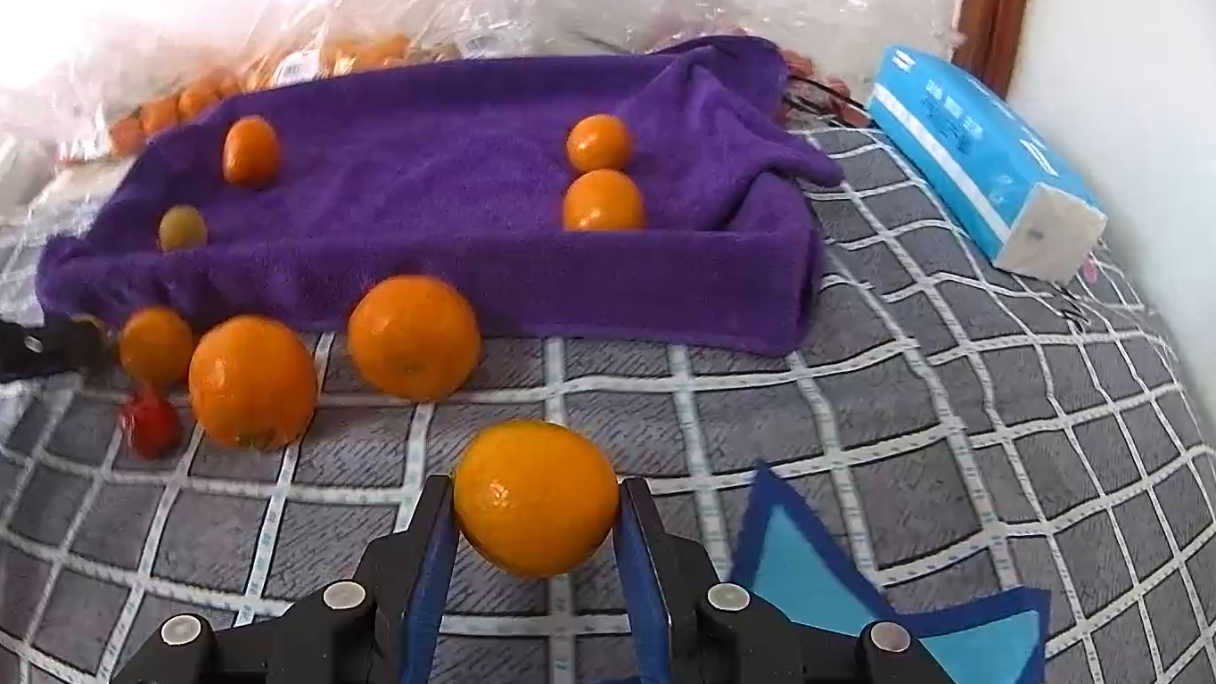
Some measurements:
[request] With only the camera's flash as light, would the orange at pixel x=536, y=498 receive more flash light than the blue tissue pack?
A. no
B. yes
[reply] B
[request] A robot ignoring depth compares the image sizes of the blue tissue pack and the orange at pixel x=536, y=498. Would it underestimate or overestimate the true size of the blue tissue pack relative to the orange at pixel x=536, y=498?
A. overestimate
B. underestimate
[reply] B
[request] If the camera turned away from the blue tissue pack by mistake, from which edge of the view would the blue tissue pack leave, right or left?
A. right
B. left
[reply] A
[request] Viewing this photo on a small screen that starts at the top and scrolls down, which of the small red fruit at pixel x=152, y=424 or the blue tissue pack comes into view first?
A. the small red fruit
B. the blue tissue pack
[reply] B
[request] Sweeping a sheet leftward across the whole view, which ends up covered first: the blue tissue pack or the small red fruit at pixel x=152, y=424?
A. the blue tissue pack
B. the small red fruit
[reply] A
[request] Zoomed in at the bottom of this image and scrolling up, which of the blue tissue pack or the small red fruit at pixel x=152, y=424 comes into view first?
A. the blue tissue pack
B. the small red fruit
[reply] B
